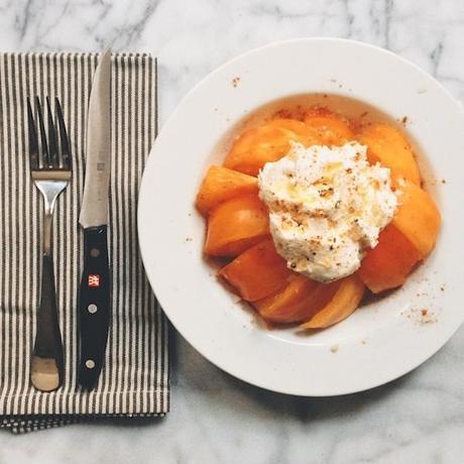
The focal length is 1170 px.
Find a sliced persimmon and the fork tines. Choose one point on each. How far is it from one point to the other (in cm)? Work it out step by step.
Sliced persimmon: at (263, 146), depth: about 74.0 cm
Fork tines: at (50, 142), depth: about 77.1 cm
Gap across the image: about 13.9 cm
Depth gap = 77.1 - 74.0 = 3.1 cm
Total distance = sqrt(gap across the image^2 + depth gap^2) = sqrt(13.9^2 + 3.1^2) = 14.2 cm
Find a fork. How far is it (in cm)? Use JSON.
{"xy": [49, 188], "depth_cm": 78.1}
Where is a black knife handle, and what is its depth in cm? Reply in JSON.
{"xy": [94, 307], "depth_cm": 77.7}
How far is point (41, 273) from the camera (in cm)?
78.5
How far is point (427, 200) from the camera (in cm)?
73.9
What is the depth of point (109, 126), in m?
0.780
